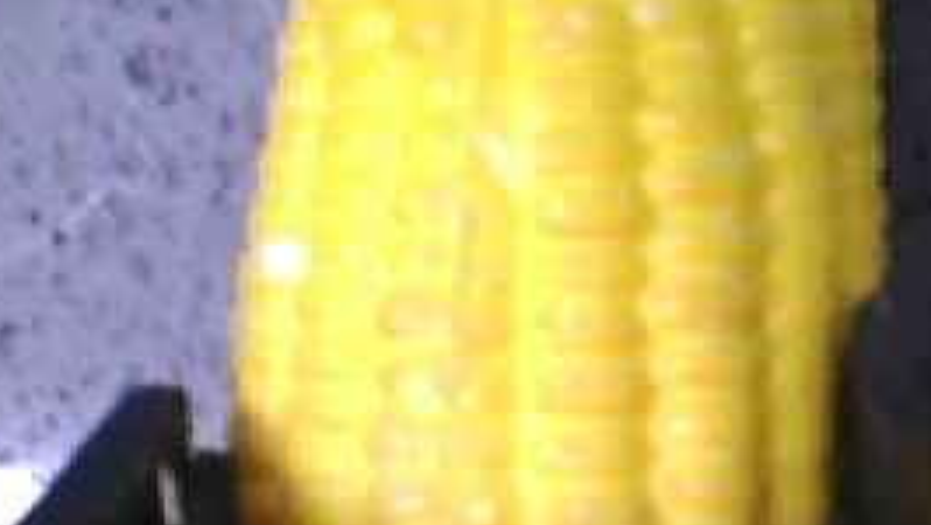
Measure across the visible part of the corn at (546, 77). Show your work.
True size ~ 4.2 cm
Opposite edges: (281, 77), (876, 77)
Size in the image = 876 - 281 = 595 px
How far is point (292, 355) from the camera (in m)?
0.105
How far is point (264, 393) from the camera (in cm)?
10.5
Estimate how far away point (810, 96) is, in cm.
11.2
